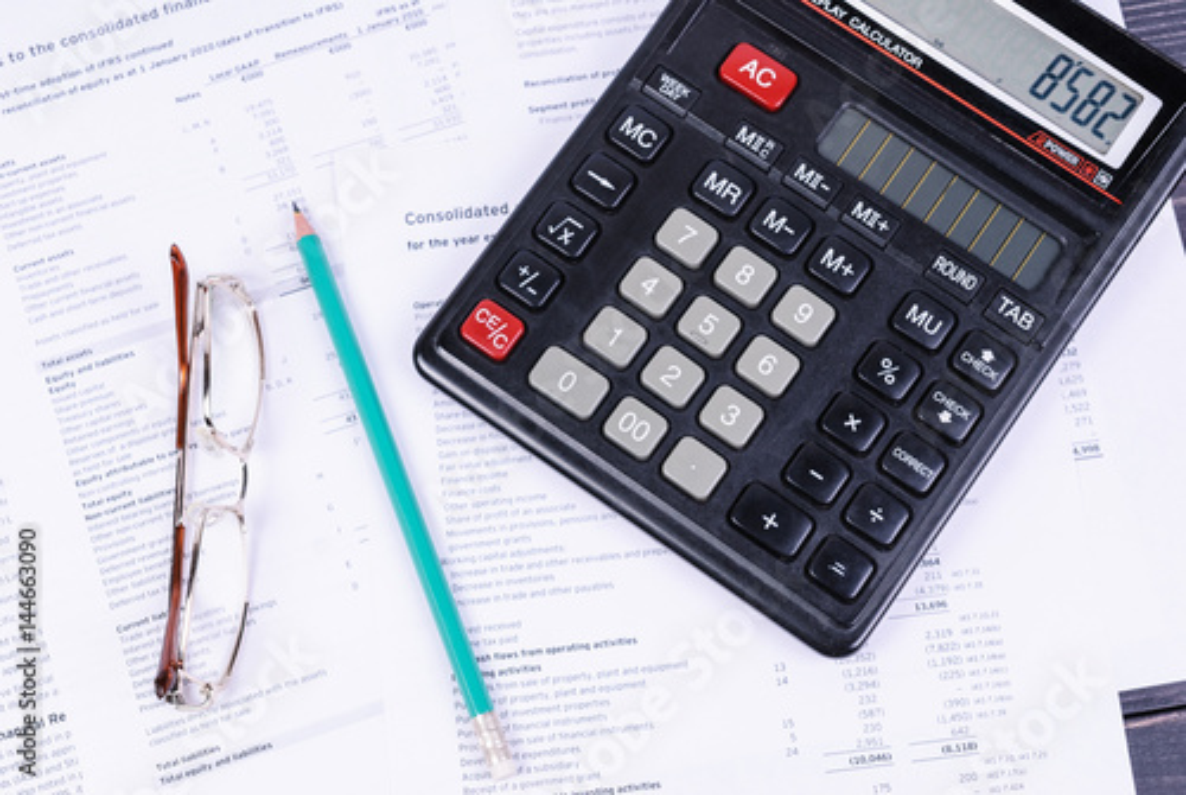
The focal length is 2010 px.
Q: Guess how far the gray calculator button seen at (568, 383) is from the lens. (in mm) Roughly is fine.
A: 612
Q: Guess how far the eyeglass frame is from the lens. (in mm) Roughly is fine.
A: 639
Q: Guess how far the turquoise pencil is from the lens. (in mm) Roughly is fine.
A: 630
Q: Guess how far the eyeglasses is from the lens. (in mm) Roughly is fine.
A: 643
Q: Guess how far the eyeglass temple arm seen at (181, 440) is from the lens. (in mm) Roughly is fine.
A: 641
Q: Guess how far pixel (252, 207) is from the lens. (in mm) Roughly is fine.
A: 666
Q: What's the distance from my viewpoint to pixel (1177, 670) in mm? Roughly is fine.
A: 634
